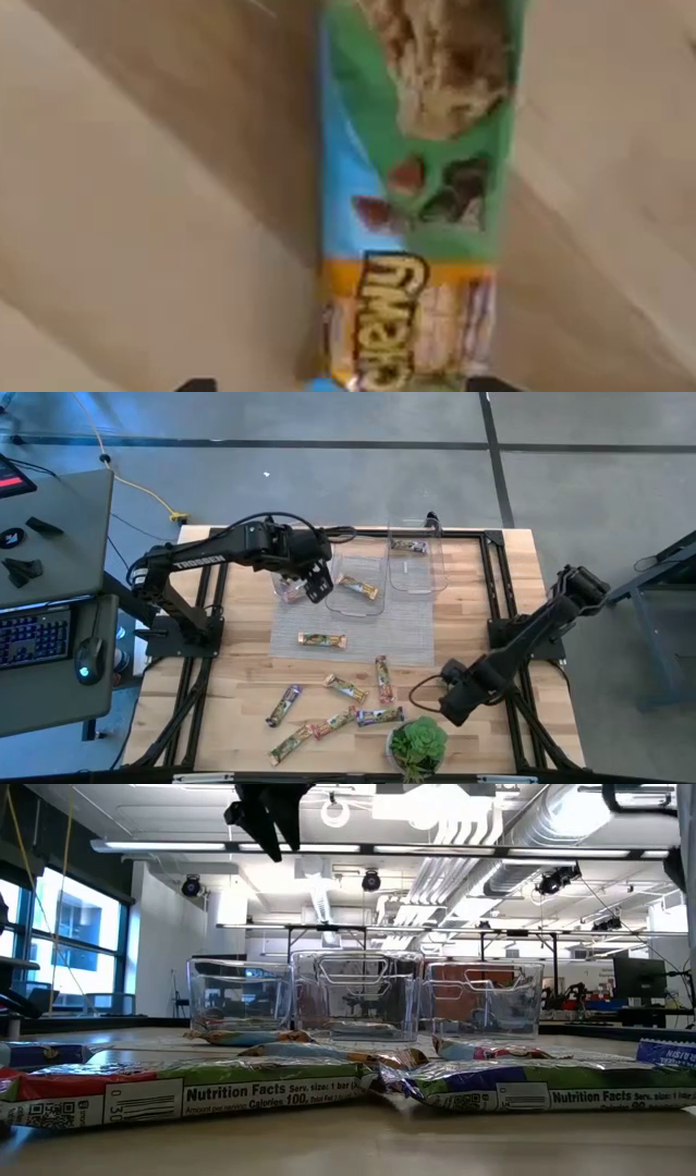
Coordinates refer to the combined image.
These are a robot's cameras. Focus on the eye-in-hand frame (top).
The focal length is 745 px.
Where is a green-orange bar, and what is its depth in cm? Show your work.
Position in the image: (417, 138)
Edges: (322, 121), (510, 146)
Apparent size = √((510 − 322)² + (146 − 121)²) = 190 px
True size ≈ 3.4 cm
Distance = focal length × true size / apparent size = 745 × 3.4 / 190 = 13.3 cm
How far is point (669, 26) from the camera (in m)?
0.135
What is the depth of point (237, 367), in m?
0.169
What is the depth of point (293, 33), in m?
0.136
